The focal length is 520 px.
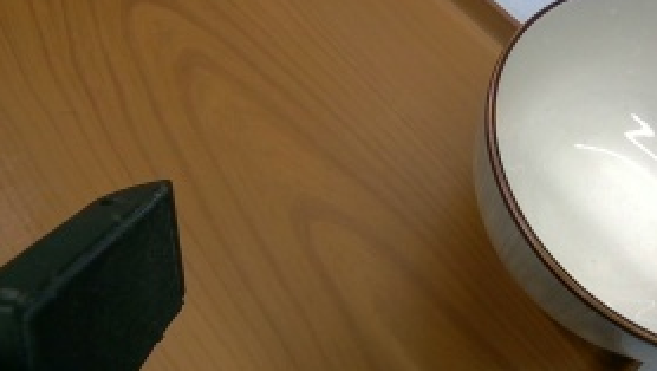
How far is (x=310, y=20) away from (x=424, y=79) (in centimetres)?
6.0

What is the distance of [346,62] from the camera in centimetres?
22.3

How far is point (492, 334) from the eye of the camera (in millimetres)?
172

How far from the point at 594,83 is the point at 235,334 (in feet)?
0.489

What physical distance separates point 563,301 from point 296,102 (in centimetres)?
13.4

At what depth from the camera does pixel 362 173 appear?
0.201m

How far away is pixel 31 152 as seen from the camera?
0.214 metres

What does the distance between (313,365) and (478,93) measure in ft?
0.415

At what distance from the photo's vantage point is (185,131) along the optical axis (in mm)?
213

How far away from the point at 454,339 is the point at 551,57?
9.9 centimetres

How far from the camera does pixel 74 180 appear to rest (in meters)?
0.207

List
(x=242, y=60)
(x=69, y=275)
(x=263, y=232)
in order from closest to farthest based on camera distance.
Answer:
(x=69, y=275) → (x=263, y=232) → (x=242, y=60)

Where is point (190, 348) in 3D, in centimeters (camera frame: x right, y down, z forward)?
(-4.5, 5.4, 17.8)

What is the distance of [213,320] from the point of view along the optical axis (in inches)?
7.14

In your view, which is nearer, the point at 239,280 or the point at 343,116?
the point at 239,280

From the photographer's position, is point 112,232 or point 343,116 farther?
point 343,116

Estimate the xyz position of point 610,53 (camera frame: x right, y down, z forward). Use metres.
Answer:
(0.095, -0.044, 0.162)

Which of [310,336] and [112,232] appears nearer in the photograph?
[112,232]

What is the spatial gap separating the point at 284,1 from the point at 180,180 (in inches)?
3.88

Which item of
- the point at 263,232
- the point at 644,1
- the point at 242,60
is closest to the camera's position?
the point at 644,1

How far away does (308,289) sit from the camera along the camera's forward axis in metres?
0.183

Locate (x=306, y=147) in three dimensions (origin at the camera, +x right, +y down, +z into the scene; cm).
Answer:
(-0.8, -1.5, 20.7)

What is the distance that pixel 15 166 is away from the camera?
0.695ft
